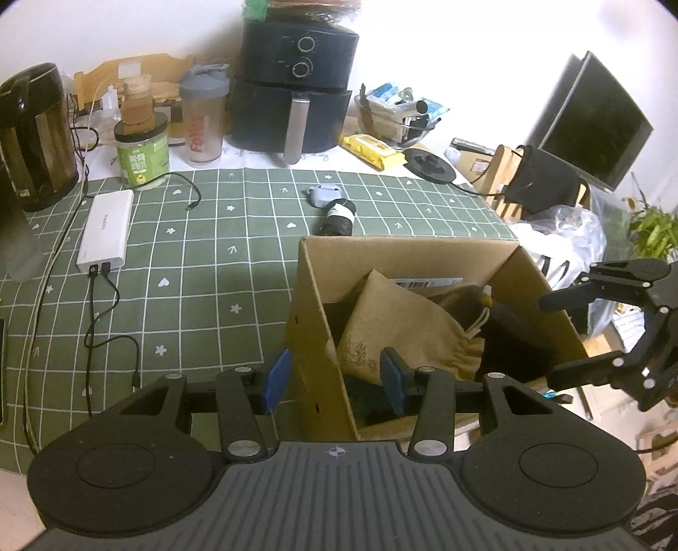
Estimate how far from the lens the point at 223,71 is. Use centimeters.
~41.6 centimeters
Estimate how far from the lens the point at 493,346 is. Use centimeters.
~27.7 centimeters
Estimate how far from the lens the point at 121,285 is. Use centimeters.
~35.2 centimeters
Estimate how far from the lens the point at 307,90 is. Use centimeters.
~54.4 centimeters
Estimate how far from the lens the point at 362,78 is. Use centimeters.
~85.0 centimeters
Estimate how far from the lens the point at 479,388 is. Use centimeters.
~9.4 centimeters
